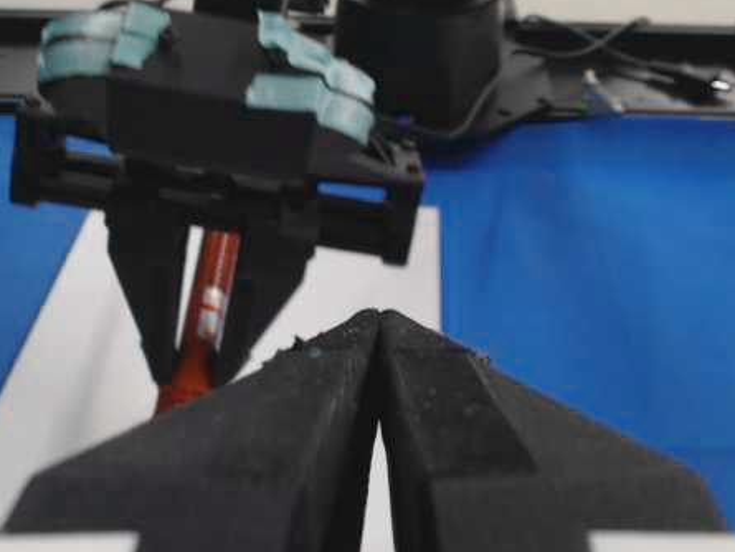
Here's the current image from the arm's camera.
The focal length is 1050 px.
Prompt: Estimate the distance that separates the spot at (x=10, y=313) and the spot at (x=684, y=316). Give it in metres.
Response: 0.359 m.

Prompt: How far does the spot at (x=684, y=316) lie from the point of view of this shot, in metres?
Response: 0.564 m.

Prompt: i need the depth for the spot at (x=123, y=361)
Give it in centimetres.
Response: 52.2 cm.

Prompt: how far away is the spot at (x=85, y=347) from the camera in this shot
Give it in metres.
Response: 0.531 m.

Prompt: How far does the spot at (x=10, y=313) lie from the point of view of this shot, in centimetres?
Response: 55.6 cm.

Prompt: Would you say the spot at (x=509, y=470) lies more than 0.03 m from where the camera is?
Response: Yes.

